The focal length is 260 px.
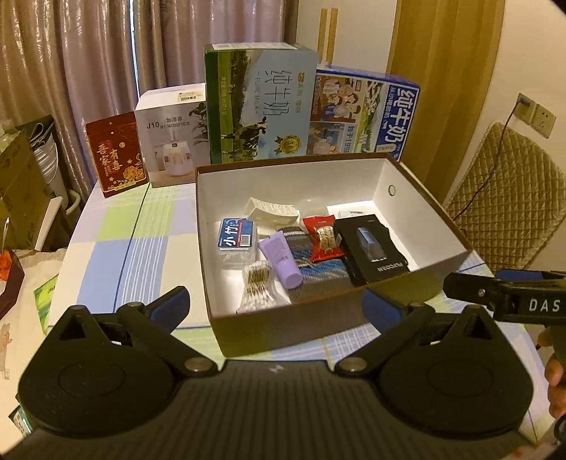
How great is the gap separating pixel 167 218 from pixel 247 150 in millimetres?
204

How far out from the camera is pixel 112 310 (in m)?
0.31

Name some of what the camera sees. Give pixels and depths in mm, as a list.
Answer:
- open brown box (294, 318): 244 mm
- cotton swab bag (256, 283): 344 mm
- striped knit cloth (311, 272): 363 mm
- purple tube (281, 260): 355 mm
- red snack packet (324, 239): 378 mm
- blue-labelled pack (238, 239): 374 mm

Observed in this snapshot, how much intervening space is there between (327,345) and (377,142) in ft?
1.62

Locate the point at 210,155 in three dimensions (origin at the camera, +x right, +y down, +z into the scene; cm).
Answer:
(-13.1, -13.7, 50.2)

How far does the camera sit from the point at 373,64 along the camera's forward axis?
613 millimetres

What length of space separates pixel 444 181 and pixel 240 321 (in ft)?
3.43

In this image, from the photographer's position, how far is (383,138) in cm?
59.1

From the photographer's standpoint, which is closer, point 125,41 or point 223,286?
point 223,286

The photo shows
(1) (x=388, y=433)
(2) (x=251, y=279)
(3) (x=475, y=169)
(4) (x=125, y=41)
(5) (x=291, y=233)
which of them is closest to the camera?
(1) (x=388, y=433)

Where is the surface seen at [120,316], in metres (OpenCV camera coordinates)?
(-0.057, 0.033, 0.079)

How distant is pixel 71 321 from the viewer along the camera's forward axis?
0.07m

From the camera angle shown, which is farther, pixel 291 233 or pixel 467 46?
pixel 467 46

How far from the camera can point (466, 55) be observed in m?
0.54

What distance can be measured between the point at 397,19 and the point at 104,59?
1.29 m

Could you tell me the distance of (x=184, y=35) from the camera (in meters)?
0.99

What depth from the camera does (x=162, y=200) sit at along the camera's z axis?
49.0 cm

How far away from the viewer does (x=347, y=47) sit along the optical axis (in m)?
0.71
